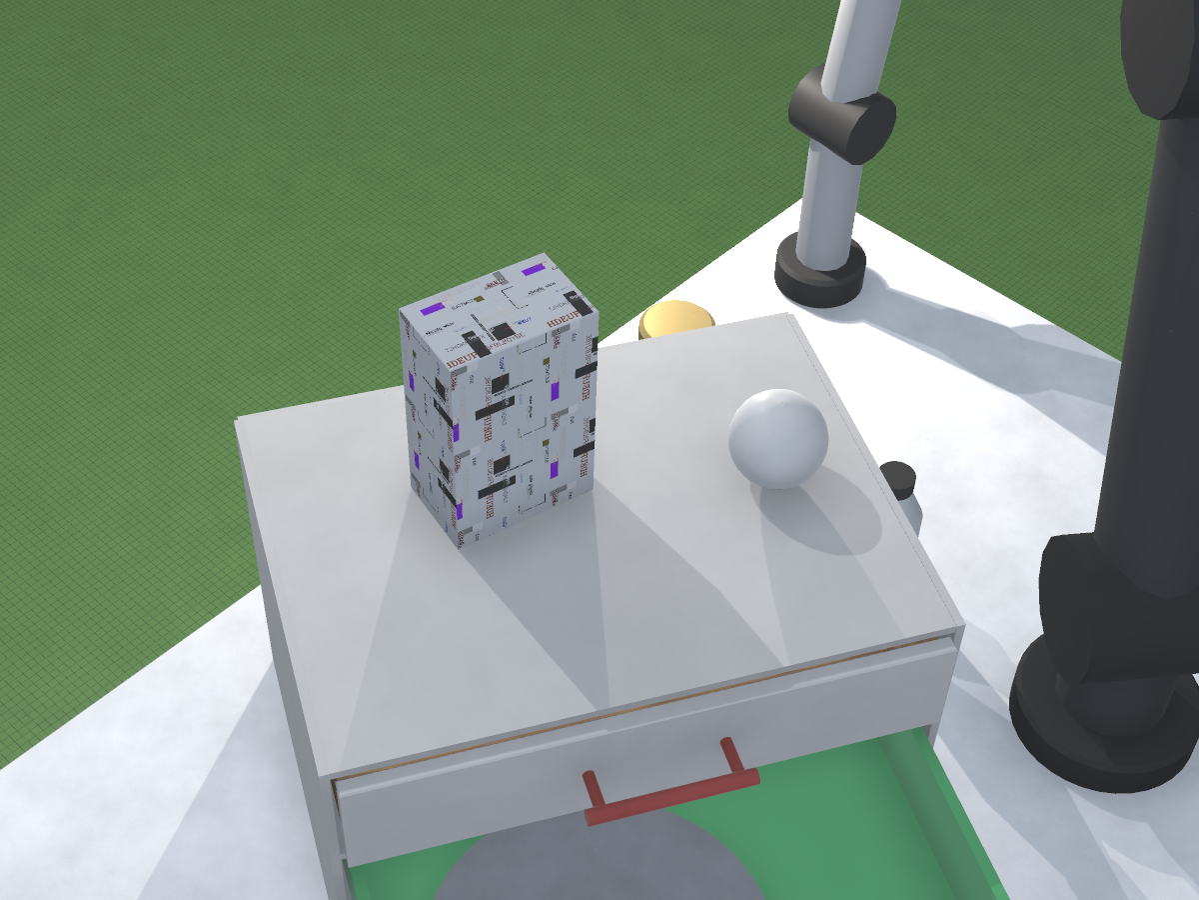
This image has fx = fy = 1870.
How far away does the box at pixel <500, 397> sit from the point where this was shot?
1.14 metres.
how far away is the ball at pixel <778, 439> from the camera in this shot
1.21 metres.
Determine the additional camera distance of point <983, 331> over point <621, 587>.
0.58 metres.
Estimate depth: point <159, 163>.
3.06 metres.
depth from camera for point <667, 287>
2.88 metres.
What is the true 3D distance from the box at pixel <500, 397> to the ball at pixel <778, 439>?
0.19 metres.
